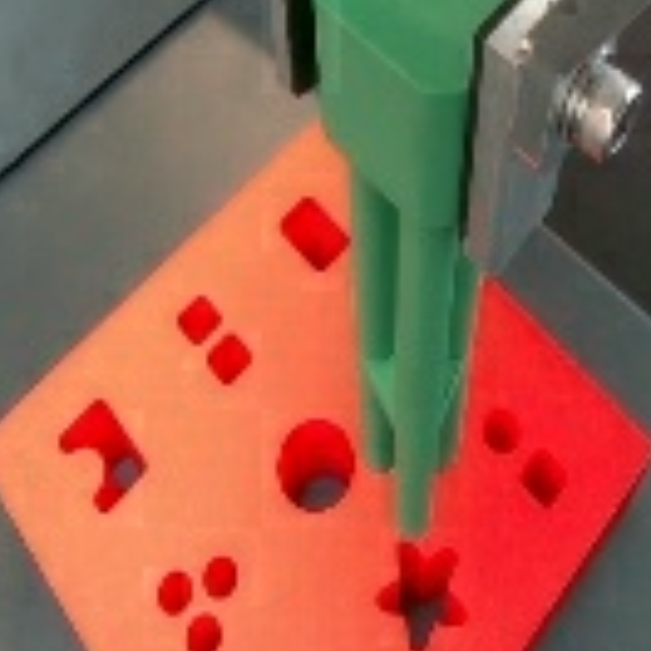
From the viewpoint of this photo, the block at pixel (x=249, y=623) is 33.1 centimeters away.
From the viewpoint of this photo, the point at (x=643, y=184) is 39.5 centimeters away.
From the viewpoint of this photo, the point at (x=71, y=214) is 49.1 centimeters away.
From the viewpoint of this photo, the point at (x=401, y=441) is 18.1 centimeters away.
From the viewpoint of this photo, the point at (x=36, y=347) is 45.3 centimeters away.
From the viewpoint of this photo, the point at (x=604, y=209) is 42.4 centimeters away.
